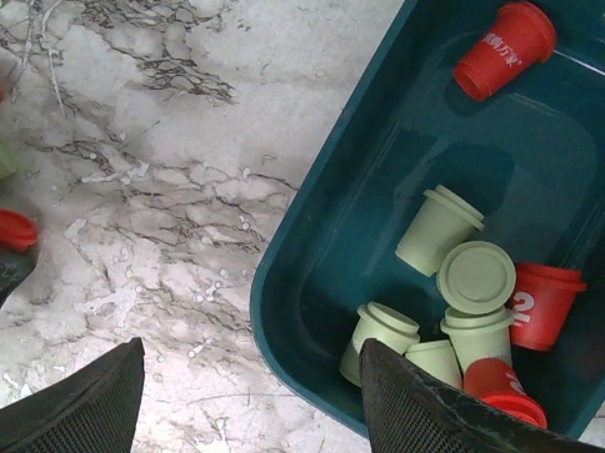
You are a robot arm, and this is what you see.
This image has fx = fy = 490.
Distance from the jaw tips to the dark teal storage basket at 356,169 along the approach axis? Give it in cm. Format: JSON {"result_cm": 15.8}
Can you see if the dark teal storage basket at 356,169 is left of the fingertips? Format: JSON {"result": false}
